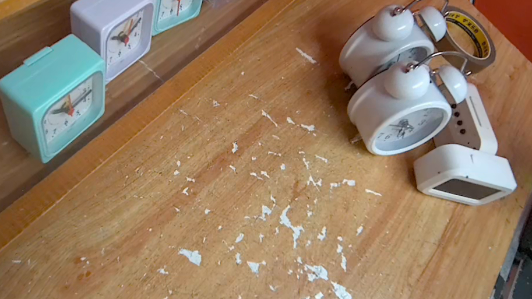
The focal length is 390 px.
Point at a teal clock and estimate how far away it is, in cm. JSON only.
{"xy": [50, 92], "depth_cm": 23.5}
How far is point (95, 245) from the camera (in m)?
0.281
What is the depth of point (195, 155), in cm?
34.1
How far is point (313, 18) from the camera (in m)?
0.478
